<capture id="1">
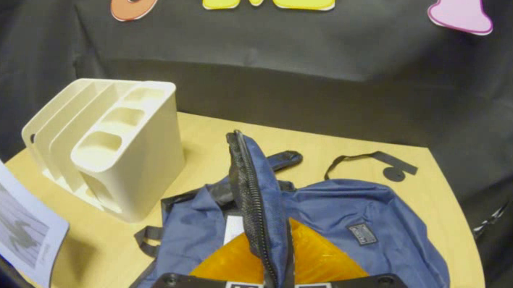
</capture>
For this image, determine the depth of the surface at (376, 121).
53.5 cm
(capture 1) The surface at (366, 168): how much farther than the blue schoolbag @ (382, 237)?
20.8 cm
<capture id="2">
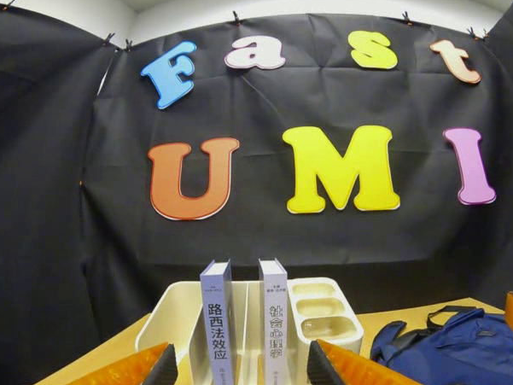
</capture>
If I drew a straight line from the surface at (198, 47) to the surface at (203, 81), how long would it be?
27.3 cm
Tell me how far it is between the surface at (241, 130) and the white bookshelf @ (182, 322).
67.7 cm
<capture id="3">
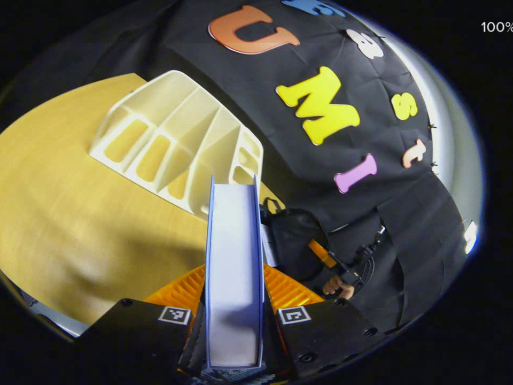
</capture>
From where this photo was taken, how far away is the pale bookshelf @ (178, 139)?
42.6 cm
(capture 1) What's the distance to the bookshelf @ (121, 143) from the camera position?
31.9 cm
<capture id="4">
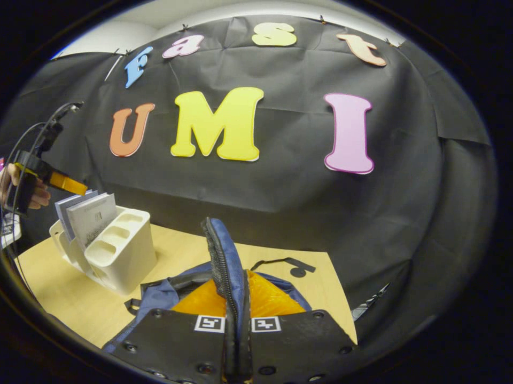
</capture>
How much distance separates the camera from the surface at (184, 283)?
34.4 cm
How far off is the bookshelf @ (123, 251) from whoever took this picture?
28.5 cm
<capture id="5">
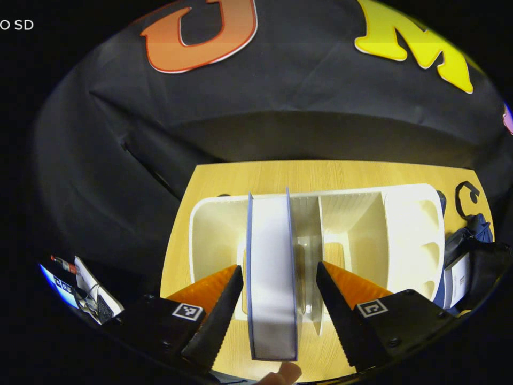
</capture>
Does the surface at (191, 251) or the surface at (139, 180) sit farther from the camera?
the surface at (139, 180)
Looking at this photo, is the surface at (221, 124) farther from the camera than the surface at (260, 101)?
yes
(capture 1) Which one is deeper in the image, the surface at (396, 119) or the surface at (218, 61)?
the surface at (218, 61)
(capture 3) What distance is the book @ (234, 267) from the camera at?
10.3 cm
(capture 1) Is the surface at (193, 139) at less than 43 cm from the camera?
no
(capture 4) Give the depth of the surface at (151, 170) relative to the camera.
64.4 cm
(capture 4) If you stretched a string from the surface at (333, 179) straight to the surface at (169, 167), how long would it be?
62.0 cm
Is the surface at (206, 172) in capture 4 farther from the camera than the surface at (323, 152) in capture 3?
no
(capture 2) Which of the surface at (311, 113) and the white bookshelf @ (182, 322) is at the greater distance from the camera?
the surface at (311, 113)
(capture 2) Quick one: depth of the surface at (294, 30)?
101.4 cm
